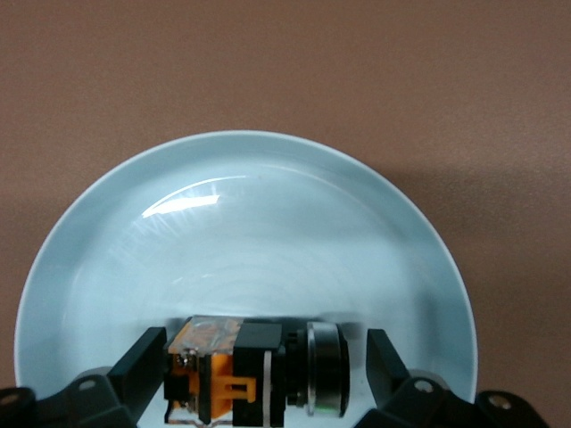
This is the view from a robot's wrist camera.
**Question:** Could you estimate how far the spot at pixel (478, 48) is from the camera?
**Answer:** Estimated at 14.8 cm.

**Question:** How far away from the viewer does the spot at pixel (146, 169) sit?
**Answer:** Roughly 13.8 cm.

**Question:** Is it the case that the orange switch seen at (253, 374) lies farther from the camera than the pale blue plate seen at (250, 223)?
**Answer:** no

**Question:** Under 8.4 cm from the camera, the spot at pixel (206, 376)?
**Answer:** no

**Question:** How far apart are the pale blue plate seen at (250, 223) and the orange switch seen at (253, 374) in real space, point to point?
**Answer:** Just about 5.9 cm.

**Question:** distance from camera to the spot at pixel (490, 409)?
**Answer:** About 9.4 cm.

